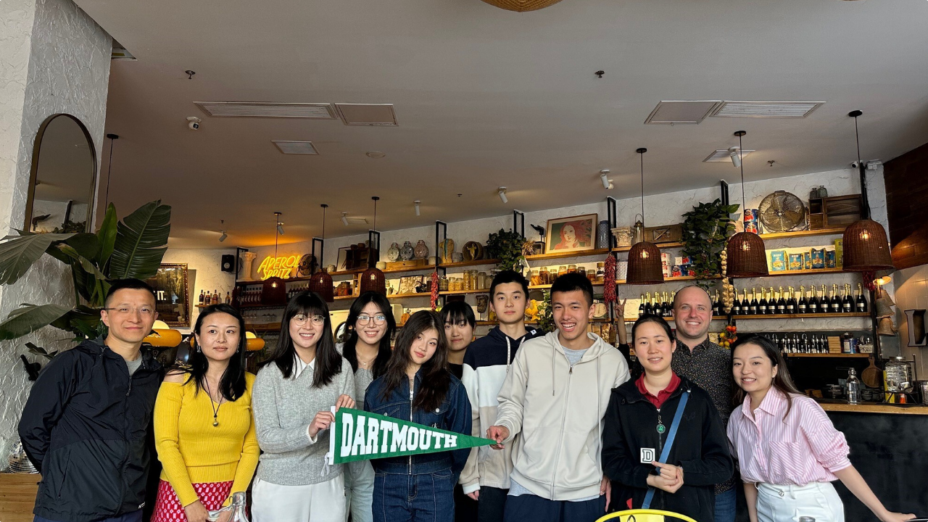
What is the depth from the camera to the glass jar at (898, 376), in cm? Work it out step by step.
Edge pixels: (898, 356), (898, 392)
Physical span across the line of sight: about 28.1 cm
Span in pixels = 392 - 356 = 36 px
Focal length: about 580 px
Depth = focal length * physical span / span in pixels = 580 * 28.1 / 36 = 452.7 cm
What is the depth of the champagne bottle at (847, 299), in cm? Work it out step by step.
Edge pixels: (848, 283), (848, 312)
Physical span across the line of sight: about 31.7 cm
Span in pixels = 312 - 283 = 29 px
Depth = focal length * physical span / span in pixels = 580 * 31.7 / 29 = 634.0 cm
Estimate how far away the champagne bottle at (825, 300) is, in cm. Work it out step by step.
Edge pixels: (824, 284), (824, 312)
Physical span across the line of sight: about 31.9 cm
Span in pixels = 312 - 284 = 28 px
Depth = focal length * physical span / span in pixels = 580 * 31.9 / 28 = 660.8 cm
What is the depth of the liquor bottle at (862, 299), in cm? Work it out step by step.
Edge pixels: (861, 283), (861, 312)
Physical span across the line of sight: about 31.4 cm
Span in pixels = 312 - 283 = 29 px
Depth = focal length * physical span / span in pixels = 580 * 31.4 / 29 = 628.0 cm
